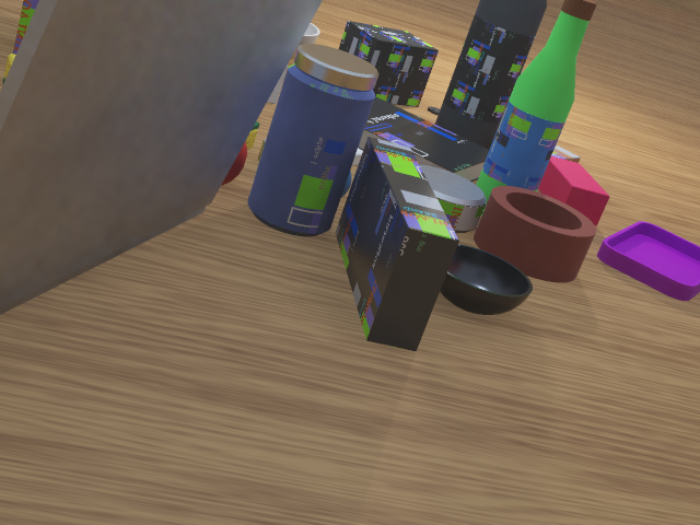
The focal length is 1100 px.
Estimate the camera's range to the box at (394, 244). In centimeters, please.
~76.4 centimetres
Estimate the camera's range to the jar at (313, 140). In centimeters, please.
~87.0 centimetres
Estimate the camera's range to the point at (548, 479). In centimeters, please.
~68.4 centimetres
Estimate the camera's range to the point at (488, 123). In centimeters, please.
~130.3 centimetres
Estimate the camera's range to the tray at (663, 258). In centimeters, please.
~116.4 centimetres
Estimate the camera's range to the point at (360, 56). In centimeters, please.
~136.3 centimetres
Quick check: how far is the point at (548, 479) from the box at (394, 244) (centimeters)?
~19.3 centimetres
